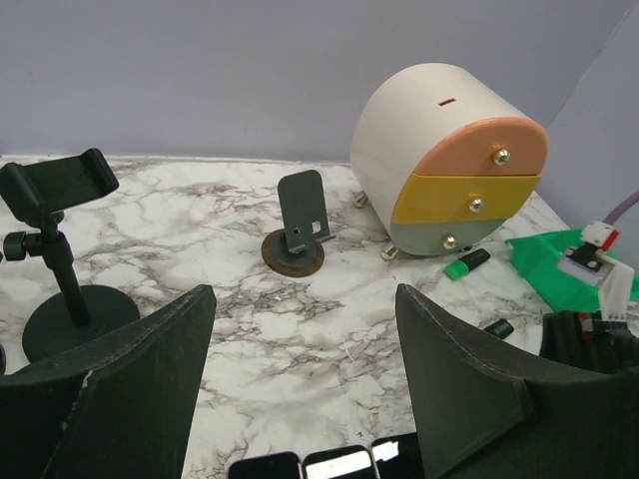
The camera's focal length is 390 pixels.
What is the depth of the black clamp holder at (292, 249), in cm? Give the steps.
Real size ≈ 15.2 cm
Opposite edges: (288, 276), (316, 171)
Size in the image = √((316 - 288)² + (276 - 171)²) = 109 px
Depth = focal length × real size / size in the image = 390 × 15.2 / 109 = 54.4 cm
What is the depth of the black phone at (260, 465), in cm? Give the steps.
Real size ≈ 6.6 cm
Opposite edges: (232, 465), (301, 465)
Size in the image = 301 - 232 = 69 px
Depth = focal length × real size / size in the image = 390 × 6.6 / 69 = 37.3 cm
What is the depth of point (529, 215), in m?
0.809
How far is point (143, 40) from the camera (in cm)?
54.7
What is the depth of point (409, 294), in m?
0.130
